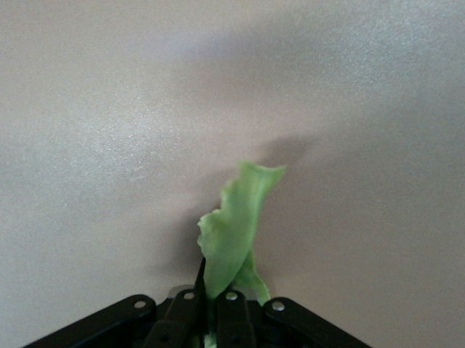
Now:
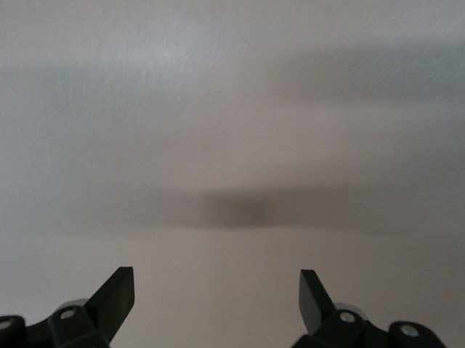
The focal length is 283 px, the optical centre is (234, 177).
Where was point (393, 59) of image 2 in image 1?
[345, 137]
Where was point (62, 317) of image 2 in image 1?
on the gripper
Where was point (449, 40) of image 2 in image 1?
[399, 99]
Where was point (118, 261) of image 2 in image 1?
out of view
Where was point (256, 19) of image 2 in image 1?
[166, 140]
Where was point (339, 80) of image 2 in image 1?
[291, 178]
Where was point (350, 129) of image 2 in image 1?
[326, 226]
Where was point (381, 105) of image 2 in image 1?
[351, 190]
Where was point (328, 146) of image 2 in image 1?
[307, 253]
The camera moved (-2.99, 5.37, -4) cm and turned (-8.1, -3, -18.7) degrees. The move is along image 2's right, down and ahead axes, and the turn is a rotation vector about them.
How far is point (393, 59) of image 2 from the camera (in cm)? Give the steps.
Match in image 1: (345, 137)
Lens distortion: small
With the camera's turn undone = (345, 137) rotated by (8.1, 3, 18.7) degrees = (379, 137)
Disparity in y = 137 - 59 = 78 px
Pixels from centre = 137 - 177 = -40 px
Depth = (focal length * move down - pixels from centre * move ahead) / disparity = (283 * 5.37 - (-40) * (-4)) / 78 = (1519.71 - 160) / 78 = 1359.71 / 78 = 17.4 cm
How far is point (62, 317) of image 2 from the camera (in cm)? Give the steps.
Match in image 1: it moves with the camera, so can't triangulate
Depth by eye ~ 10.6 cm
